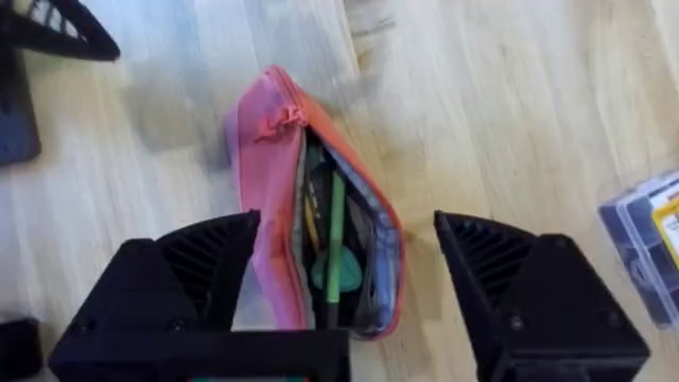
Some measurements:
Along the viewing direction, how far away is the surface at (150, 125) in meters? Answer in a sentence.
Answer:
The camera's distance to the surface at (150, 125) comes out to 0.345 m.
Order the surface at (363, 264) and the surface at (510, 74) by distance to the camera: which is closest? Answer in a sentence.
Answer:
Of the surface at (363, 264) and the surface at (510, 74), the one in front from the camera's view is the surface at (363, 264).
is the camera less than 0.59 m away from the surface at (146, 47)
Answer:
Yes
